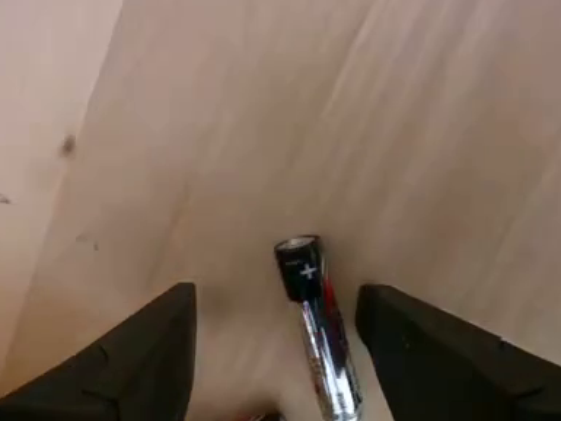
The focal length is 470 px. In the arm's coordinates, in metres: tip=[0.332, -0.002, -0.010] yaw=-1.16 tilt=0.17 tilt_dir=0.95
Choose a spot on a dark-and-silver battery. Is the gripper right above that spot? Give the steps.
Dark-and-silver battery: pixel (299, 251)
Going straight down, the gripper lands at: (286, 308)
Gap right in the image ≈ 0.001 m
Gap up in the image ≈ 0.016 m
Image right, in the arm's axes = (cos(yaw), sin(yaw)) = (cos(-1.16), sin(-1.16)) = (0.399, -0.917)
Image up, in the arm's axes = (-sin(yaw), cos(yaw)) = (0.917, 0.399)
Move = gap right × image right + gap up × image up = 0.001 × (0.399, -0.917) + 0.016 × (0.917, 0.399) = (0.015, 0.005) m
New position = tip + move = (0.332, -0.002) + (0.015, 0.005) = (0.347, 0.003) m
Length of the move = √(0.015² + 0.005²) = 0.016 m
Lined up (within 0.02 m)? 0.016 < 0.02, so yes
